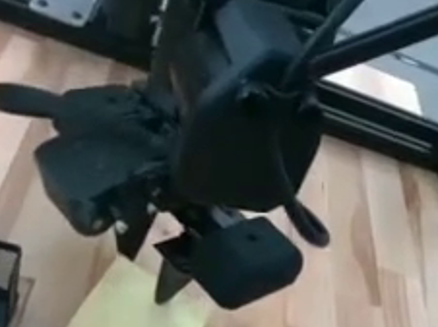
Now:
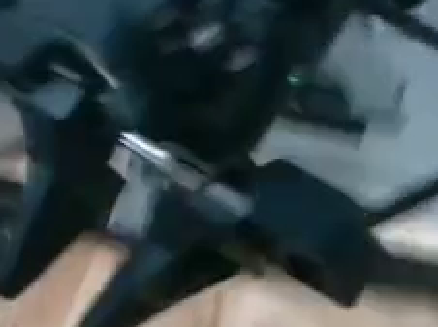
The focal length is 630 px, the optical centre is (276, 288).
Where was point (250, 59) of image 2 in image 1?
moved
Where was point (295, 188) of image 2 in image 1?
moved
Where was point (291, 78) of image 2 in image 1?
moved
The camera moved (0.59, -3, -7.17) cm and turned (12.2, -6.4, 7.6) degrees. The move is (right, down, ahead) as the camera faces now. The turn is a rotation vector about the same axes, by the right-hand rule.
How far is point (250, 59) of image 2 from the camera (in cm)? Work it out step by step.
In image 1: it moved, so can't triangulate
Depth ≈ 23.8 cm
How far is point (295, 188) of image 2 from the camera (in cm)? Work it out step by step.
In image 1: it moved, so can't triangulate
Depth ≈ 22.4 cm
